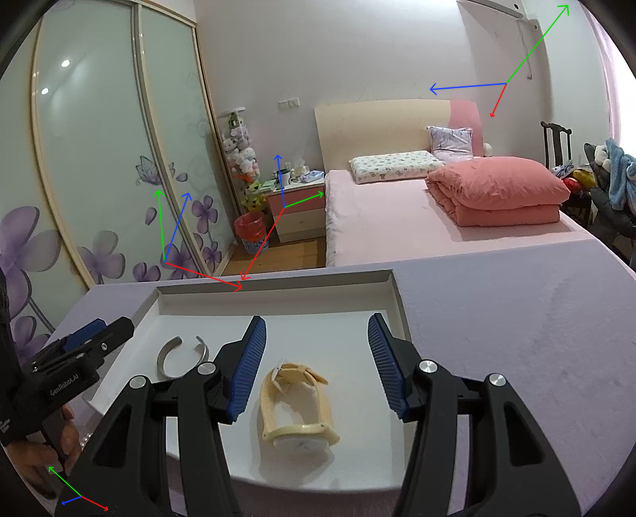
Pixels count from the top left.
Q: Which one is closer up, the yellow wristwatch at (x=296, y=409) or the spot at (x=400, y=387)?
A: the spot at (x=400, y=387)
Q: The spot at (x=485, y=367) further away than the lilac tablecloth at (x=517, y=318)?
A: no
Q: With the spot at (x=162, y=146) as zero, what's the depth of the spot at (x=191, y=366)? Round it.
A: -37 inches
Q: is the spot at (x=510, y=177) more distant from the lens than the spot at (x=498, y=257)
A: yes
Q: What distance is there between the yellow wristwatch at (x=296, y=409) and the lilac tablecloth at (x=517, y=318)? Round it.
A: 9 inches
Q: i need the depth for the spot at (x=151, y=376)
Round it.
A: 8 inches
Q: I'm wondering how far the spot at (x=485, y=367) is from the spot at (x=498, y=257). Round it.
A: 7 inches
